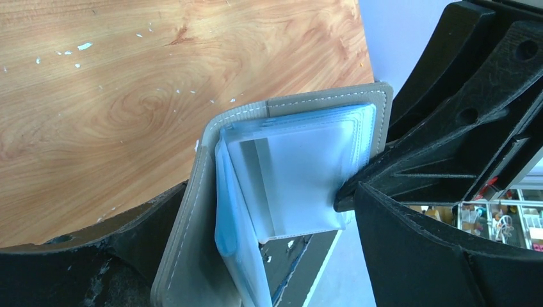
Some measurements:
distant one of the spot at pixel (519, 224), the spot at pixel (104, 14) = the spot at pixel (519, 224)
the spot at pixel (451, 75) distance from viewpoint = 14.5 cm
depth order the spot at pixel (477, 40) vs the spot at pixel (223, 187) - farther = the spot at pixel (477, 40)
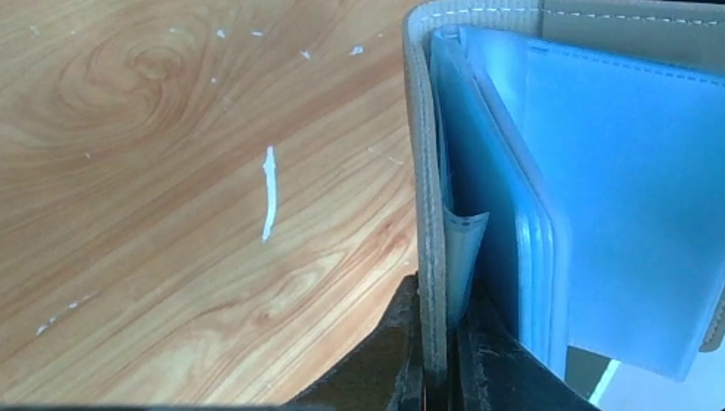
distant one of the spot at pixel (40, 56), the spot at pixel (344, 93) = the spot at pixel (344, 93)
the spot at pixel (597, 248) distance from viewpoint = 13.8 cm
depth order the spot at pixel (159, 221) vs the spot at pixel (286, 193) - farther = the spot at pixel (286, 193)
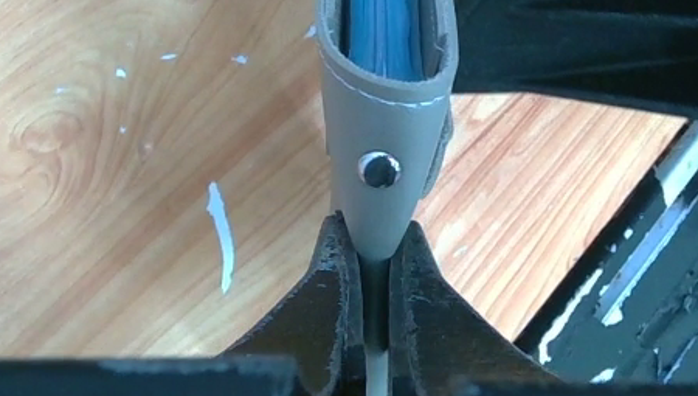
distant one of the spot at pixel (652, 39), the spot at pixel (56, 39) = the spot at pixel (56, 39)
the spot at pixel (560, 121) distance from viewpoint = 25.6 cm
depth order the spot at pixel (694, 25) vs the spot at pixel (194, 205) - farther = the spot at pixel (194, 205)
